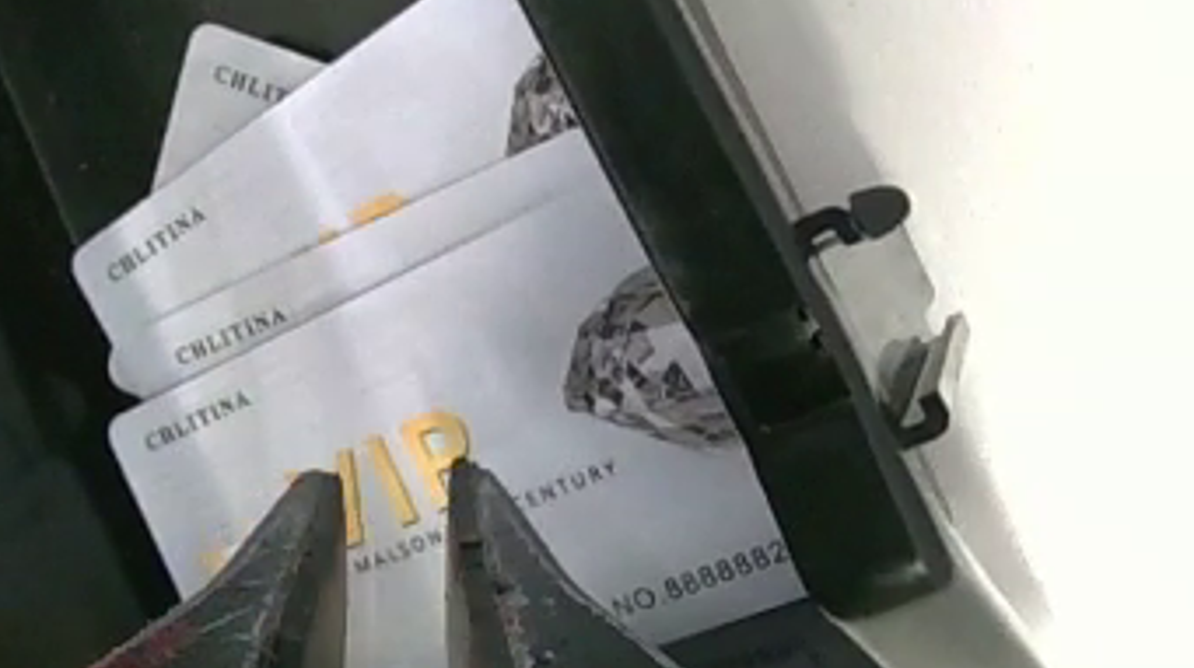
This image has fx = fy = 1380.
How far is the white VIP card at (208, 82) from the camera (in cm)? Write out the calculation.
True size: about 1.3 cm
Edge pixels: (187, 53), (240, 127)
Apparent size = sqrt((240 - 187)^2 + (127 - 53)^2) = 91 px
Distance = focal length * true size / apparent size = 1380 * 1.3 / 91 = 19.7 cm
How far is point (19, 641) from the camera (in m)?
0.17
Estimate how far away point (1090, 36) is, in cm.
15.5
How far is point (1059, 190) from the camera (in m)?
0.16
